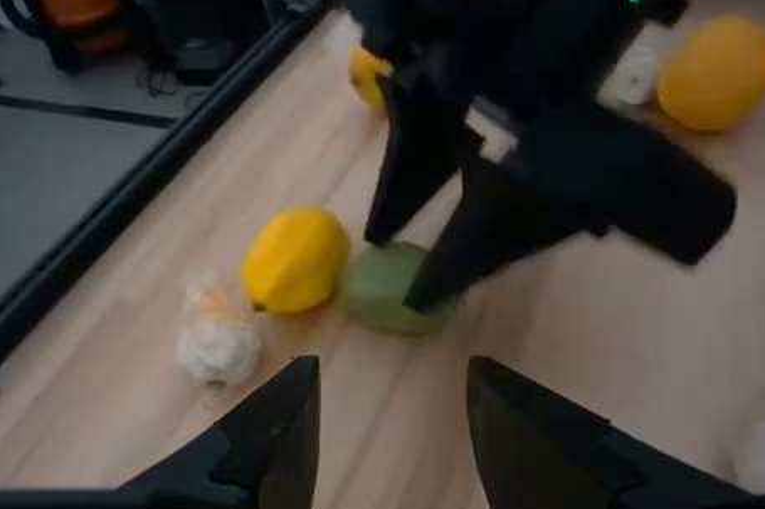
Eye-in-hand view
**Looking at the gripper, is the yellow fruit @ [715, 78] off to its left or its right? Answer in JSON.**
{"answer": "right"}

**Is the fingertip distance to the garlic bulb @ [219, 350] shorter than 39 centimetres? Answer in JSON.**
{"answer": true}

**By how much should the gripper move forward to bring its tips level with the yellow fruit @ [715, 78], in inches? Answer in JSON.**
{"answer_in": 8.9}

